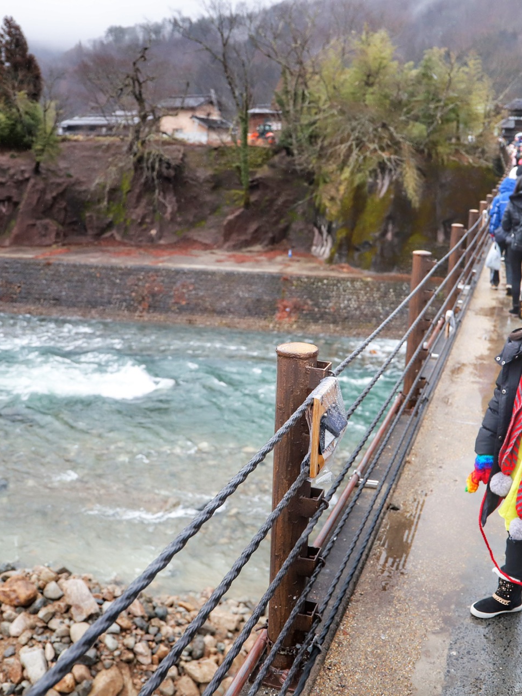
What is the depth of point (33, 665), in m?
5.227
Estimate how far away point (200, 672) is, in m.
5.352
